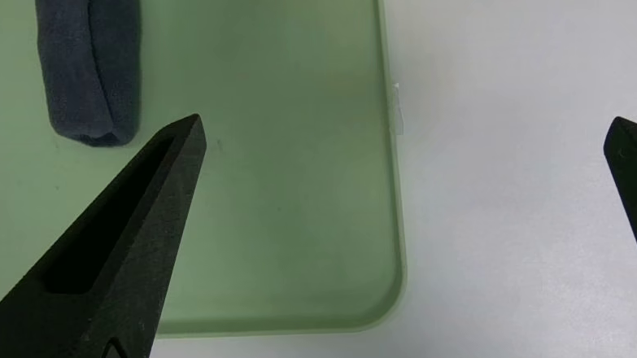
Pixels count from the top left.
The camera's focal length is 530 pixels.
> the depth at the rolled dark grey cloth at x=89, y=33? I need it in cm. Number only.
29.7
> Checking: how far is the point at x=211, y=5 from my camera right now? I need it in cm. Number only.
32.9
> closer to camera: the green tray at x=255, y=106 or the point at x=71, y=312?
point at x=71, y=312
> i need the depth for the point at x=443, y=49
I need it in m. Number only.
0.300
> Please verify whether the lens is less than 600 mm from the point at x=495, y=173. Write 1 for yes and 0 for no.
1
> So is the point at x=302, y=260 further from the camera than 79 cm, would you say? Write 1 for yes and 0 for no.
0
